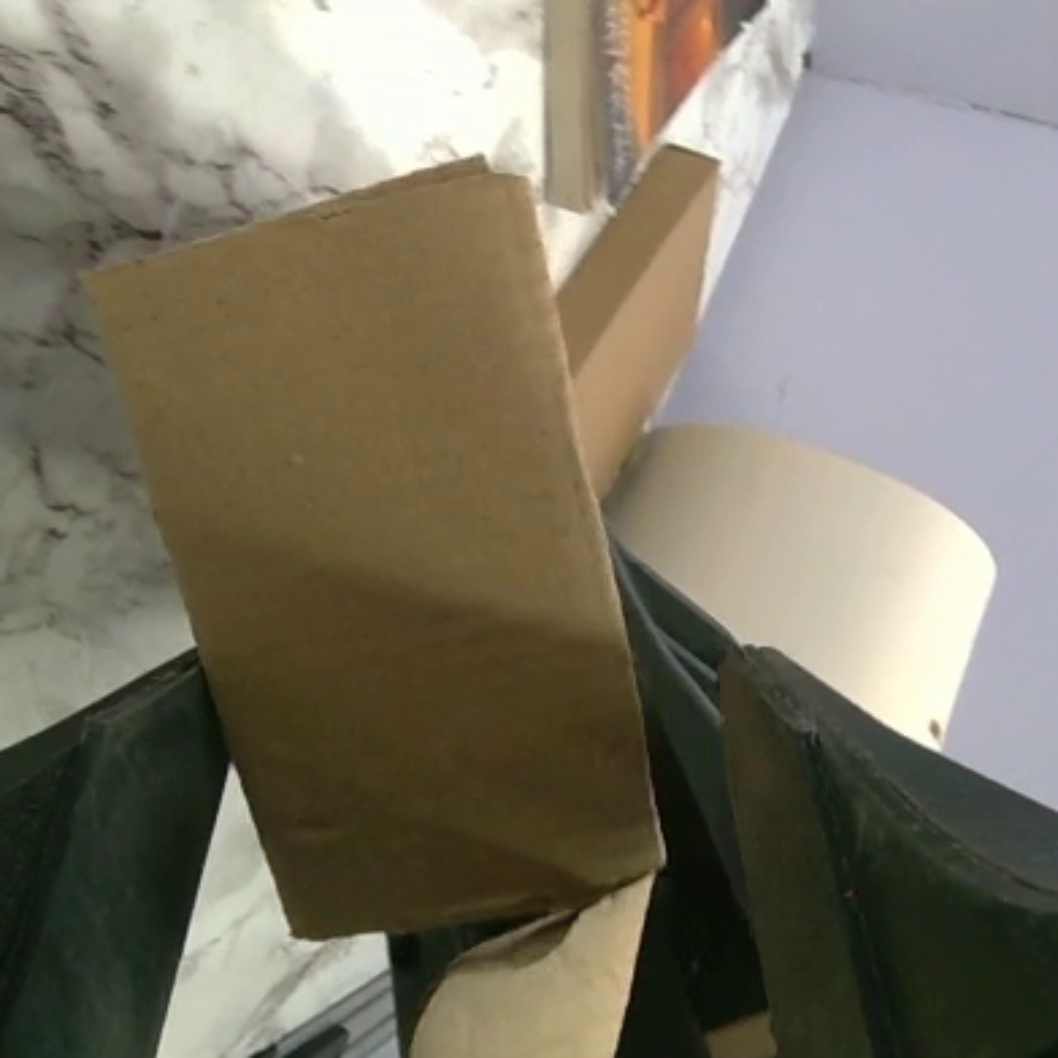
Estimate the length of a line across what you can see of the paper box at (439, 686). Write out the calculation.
Physical size ≈ 5.1 cm
Edge pixels: (234, 750), (622, 631)
Size in pixels = √((622 - 234)² + (750 - 631)²) = 406 px
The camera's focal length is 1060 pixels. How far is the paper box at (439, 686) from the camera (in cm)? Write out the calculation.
Depth = focal length × physical size / size in pixels = 1060 × 5.1 / 406 = 13.3 cm
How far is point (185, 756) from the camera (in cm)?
12.6
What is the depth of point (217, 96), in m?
0.244
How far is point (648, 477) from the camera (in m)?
0.614
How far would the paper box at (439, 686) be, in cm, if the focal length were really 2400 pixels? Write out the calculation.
Depth = focal length × physical size / size in pixels = 2400 × 5.1 / 406 = 30.1 cm
